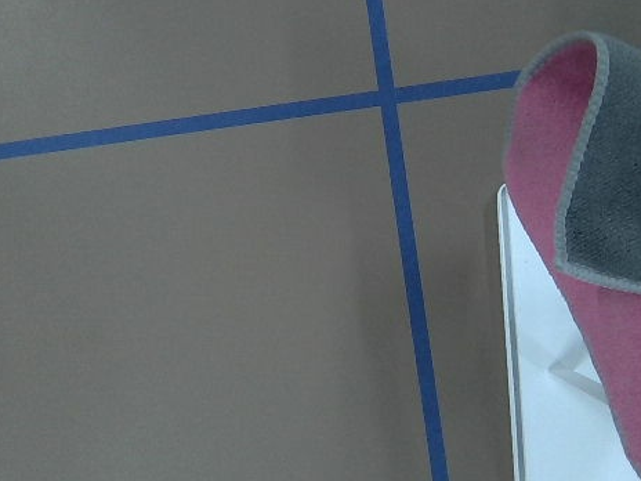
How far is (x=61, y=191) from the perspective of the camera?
1.357ft

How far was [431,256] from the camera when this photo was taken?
398 mm

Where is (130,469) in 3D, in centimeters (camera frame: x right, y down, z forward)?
(-11.9, 14.3, 40.7)

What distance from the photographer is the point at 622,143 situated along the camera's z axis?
255 millimetres

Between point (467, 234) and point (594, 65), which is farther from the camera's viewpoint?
point (467, 234)

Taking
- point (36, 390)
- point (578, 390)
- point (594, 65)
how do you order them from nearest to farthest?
point (594, 65)
point (578, 390)
point (36, 390)

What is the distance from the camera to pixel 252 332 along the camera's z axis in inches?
15.90

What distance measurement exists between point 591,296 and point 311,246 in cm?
17.5

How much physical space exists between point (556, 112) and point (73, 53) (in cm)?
29.9

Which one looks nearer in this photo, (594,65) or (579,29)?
(594,65)

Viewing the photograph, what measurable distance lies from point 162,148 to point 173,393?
0.154 meters

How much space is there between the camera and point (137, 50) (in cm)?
41.2

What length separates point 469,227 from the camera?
1.301 feet

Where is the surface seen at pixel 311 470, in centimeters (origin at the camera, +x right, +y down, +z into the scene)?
(-0.5, 14.3, 40.0)

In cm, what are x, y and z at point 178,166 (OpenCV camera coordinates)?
(-8.9, -4.7, 40.9)

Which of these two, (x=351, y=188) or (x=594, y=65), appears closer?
(x=594, y=65)

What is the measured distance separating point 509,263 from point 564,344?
0.197ft

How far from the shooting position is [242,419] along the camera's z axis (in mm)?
403

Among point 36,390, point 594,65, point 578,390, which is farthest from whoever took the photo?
point 36,390

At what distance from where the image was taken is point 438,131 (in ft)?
1.310

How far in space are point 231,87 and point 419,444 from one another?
0.826 feet

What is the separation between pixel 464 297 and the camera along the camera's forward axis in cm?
39.6

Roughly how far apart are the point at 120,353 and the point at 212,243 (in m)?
0.089
